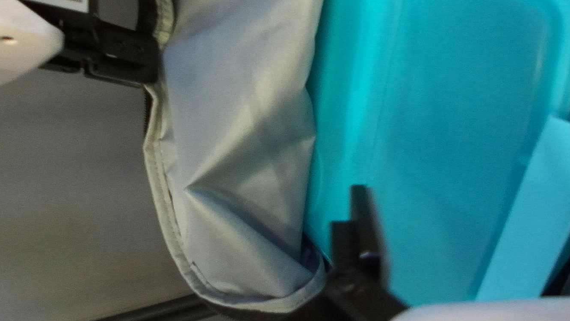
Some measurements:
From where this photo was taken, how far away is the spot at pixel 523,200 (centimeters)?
15.1

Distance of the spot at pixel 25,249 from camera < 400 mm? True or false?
false

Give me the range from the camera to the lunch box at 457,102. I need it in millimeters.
179

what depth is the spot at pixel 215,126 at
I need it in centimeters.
26.1

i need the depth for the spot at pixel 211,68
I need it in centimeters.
26.7

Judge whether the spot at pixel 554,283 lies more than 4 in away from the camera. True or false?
true

